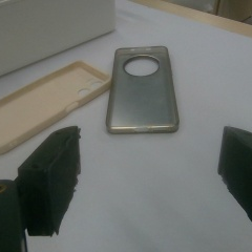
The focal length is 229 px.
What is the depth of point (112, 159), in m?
0.223
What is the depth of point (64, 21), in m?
0.349
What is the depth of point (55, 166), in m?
0.071
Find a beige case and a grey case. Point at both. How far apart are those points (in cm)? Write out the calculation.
Beige case: pixel (34, 105), depth ~ 28.6 cm
Grey case: pixel (144, 95), depth ~ 28.5 cm
Difference in the image plane ~ 13.9 cm
Depth difference = 28.6 - 28.5 = 0.1 cm
Distance = sqrt(difference in the image plane**2 + depth difference**2) = sqrt(13.9**2 + 0.1**2) = 13.9 cm
